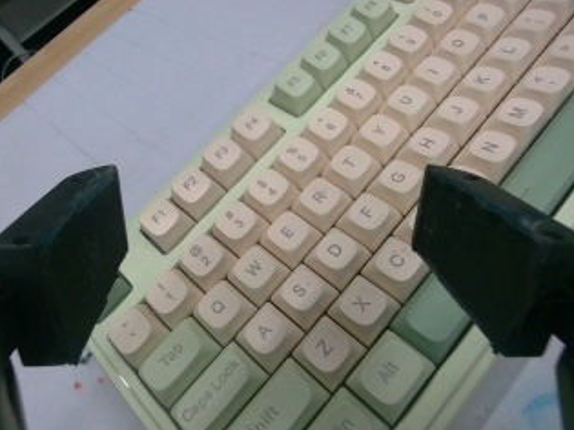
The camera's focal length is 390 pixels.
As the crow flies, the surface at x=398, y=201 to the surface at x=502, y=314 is eight centimetres.
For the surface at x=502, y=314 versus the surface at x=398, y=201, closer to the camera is the surface at x=502, y=314.
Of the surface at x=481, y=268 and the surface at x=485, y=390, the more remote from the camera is the surface at x=485, y=390.
